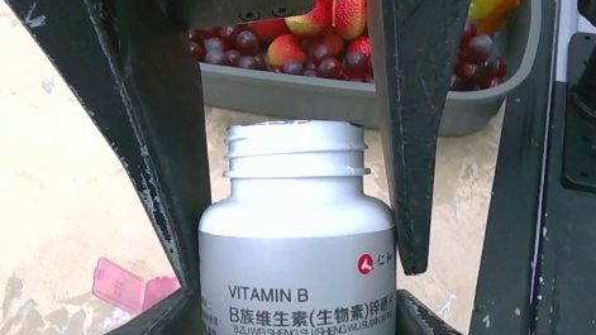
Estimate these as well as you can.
Query: How far apart are the jaw tips and the bottle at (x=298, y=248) (cm)? Number only.
Result: 5
